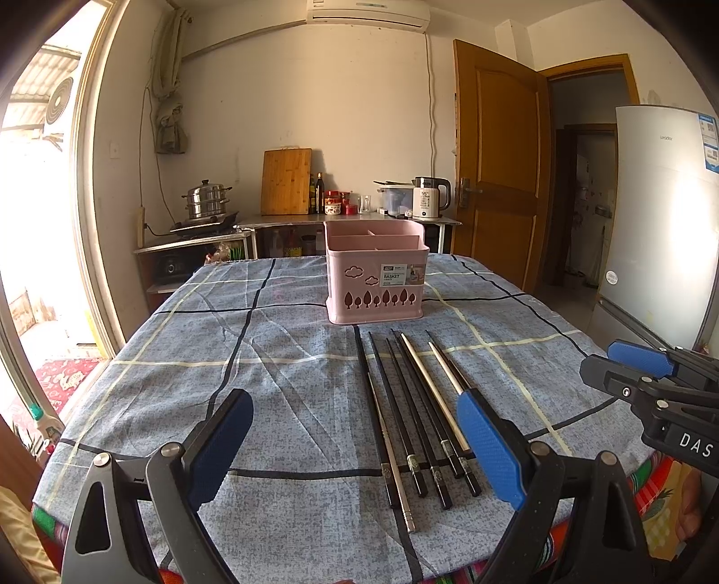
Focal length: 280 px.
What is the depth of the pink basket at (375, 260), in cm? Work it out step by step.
Actual span ≈ 14.3 cm
Edge pixels: (327, 272), (425, 269)
Span in the image = sqrt((425 - 327)^2 + (272 - 269)^2) = 98 px
Distance from the camera = focal length * actual span / span in the image = 280 * 14.3 / 98 = 40.9 cm
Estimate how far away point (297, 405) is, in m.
0.257
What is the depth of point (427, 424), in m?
0.236
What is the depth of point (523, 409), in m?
0.239
